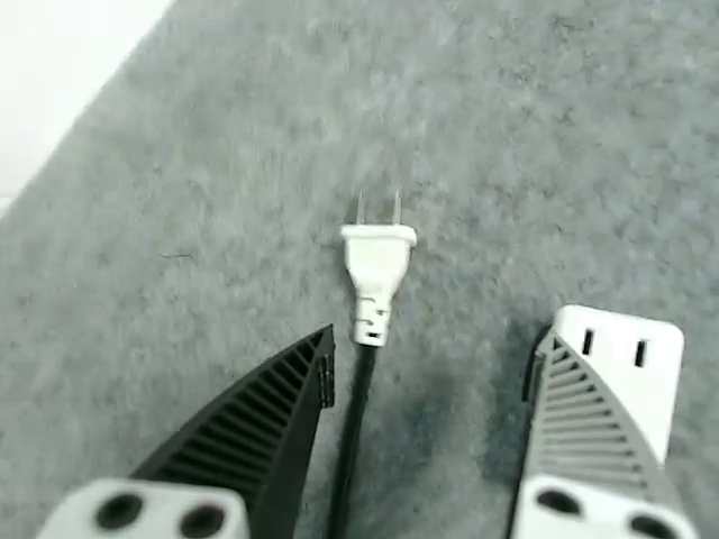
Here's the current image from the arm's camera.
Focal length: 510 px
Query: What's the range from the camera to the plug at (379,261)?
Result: Around 6.5 in
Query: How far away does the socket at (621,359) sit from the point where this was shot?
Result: Around 5.0 in
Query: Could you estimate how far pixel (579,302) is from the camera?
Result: Around 5.9 in
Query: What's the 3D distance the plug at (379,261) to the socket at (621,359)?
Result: Around 2.9 in
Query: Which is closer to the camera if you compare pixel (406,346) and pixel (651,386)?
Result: Pixel (651,386)
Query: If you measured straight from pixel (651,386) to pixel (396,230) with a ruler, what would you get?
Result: Around 3.3 in
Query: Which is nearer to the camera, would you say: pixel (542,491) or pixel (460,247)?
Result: Pixel (542,491)
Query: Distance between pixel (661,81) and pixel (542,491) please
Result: Around 5.6 in
